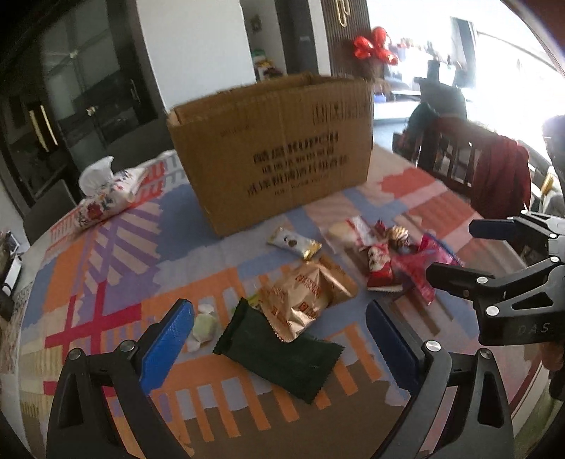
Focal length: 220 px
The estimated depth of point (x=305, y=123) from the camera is 19.9 cm.
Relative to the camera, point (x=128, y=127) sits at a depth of 103.9 cm.
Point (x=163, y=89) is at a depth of 92.1 cm.
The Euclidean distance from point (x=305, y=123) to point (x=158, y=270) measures 24.6 cm.
